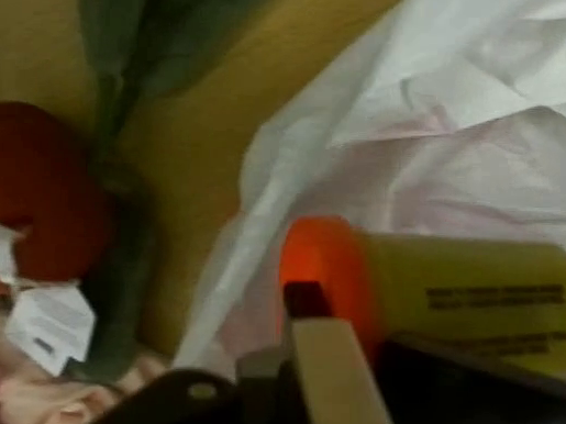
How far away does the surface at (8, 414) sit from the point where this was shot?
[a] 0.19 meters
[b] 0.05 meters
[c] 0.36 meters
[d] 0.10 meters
[c] 0.36 meters
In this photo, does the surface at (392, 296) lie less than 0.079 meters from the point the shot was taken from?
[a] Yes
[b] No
[b] No
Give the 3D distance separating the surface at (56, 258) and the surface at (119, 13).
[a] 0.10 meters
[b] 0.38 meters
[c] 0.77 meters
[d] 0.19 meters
[a] 0.10 meters
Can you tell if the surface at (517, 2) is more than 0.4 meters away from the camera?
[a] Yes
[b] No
[b] No
